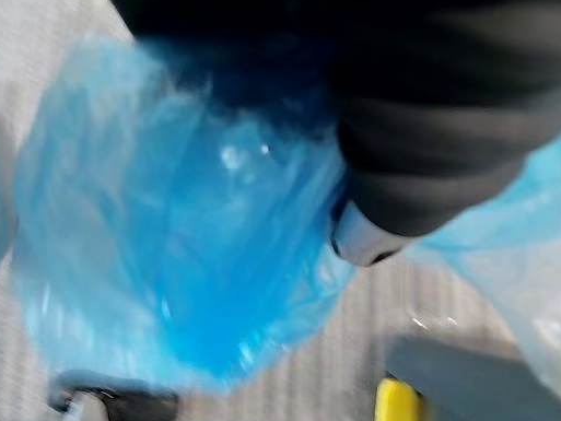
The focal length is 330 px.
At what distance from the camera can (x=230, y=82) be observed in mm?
85

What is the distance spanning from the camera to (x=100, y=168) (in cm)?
10.7

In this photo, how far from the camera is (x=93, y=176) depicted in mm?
109

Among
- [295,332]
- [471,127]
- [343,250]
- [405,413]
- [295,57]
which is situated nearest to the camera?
[471,127]

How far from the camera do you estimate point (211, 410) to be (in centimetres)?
55.9

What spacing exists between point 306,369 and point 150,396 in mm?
271

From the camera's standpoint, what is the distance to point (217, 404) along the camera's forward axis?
563mm

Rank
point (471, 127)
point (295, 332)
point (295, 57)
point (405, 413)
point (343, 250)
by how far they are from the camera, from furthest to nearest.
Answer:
point (405, 413), point (295, 332), point (343, 250), point (295, 57), point (471, 127)

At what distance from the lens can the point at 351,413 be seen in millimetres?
617

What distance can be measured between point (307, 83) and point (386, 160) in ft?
0.114

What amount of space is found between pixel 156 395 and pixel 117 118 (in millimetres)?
569

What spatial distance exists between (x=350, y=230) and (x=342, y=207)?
1.0 centimetres

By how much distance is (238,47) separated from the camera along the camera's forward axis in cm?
7.9

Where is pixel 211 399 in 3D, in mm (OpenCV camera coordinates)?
(-119, 328, 561)

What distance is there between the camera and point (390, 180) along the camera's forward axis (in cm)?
6.1

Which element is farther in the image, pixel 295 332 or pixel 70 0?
pixel 70 0

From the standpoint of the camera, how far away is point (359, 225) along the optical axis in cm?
8.3

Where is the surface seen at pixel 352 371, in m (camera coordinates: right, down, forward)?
(0.143, 0.316, 0.629)

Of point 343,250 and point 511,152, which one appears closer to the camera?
point 511,152

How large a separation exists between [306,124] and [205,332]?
0.078 meters

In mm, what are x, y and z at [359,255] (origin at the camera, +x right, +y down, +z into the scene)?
(24, 13, 97)
